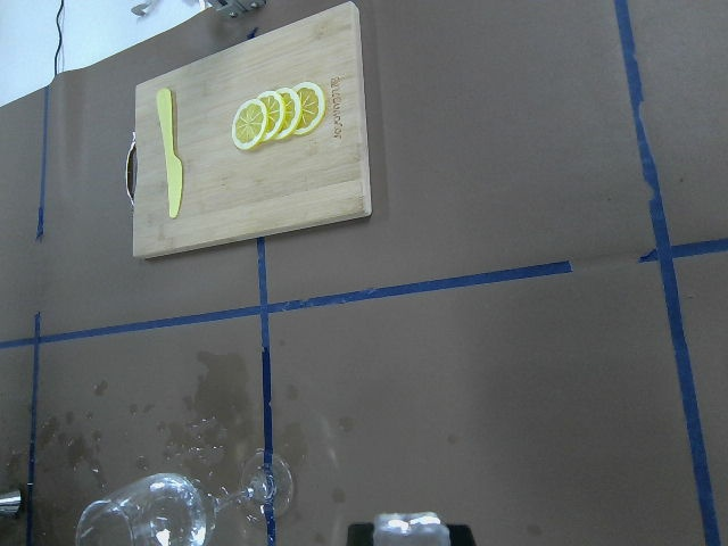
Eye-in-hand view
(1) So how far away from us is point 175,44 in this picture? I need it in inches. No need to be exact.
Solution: about 28 in
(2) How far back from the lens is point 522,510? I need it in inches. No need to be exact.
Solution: about 17 in
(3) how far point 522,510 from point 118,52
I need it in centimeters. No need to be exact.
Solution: about 78 cm
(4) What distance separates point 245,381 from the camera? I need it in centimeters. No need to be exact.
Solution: about 58 cm
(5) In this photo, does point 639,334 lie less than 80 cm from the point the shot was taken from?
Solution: yes
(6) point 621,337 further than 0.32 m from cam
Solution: yes
